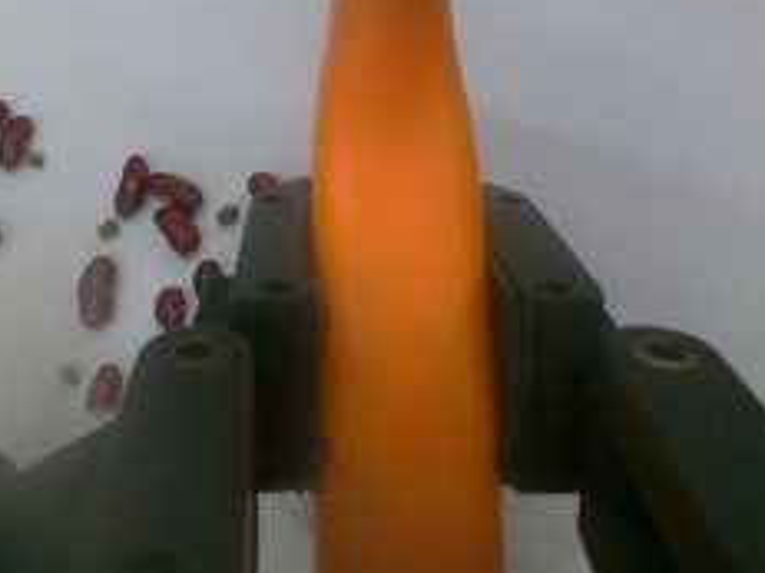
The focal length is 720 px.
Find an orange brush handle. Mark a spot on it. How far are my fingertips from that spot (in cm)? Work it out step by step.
Where the fingertips would meet: pixel (376, 239), depth ≈ 11.2 cm
Orange brush handle: pixel (405, 488), depth ≈ 7.5 cm
Forward = object depth - fingertip depth = 7.5 - 11.2 = -3.7 cm
Right of the fingertips ≈ 0.0 cm
Down from the fingertips ≈ 2.4 cm
Distance = √(forward² + right² + down²) = √((-3.7)² + 0.0² + 2.4²) = 4.4 cm
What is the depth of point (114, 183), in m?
0.193
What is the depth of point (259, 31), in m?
0.210
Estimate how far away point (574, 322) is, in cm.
7.4
